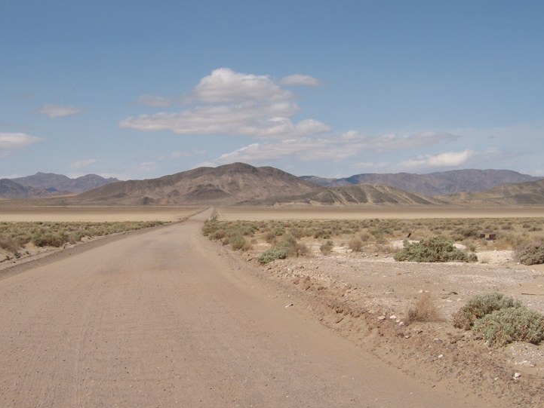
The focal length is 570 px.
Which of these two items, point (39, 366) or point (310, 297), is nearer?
point (39, 366)

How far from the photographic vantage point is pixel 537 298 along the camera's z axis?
12720 millimetres

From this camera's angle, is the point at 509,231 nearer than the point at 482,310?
No

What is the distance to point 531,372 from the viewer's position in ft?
25.6

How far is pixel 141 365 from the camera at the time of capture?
835 cm

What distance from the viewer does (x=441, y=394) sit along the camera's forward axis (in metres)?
7.47

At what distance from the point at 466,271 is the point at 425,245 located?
4131 millimetres

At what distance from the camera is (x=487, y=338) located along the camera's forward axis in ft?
29.8

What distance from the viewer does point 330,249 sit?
26.8m

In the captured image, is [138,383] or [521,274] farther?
[521,274]

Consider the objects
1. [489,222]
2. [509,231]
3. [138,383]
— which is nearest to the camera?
[138,383]

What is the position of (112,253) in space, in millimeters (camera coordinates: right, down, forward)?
(-7699, 2419, 27193)

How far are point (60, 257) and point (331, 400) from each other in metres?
22.2

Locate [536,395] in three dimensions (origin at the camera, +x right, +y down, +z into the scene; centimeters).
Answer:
(314, 228, 705)

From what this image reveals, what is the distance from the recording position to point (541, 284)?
1479 cm

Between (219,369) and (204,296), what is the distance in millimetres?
6690

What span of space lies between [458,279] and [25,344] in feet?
36.8

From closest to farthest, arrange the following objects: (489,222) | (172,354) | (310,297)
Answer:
1. (172,354)
2. (310,297)
3. (489,222)

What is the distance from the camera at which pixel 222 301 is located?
14.1m

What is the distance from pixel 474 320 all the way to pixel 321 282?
21.8ft

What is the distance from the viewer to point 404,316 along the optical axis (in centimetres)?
1120

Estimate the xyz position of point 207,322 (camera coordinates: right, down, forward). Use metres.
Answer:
(-1.30, 2.39, 11.47)

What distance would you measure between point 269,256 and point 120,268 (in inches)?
229
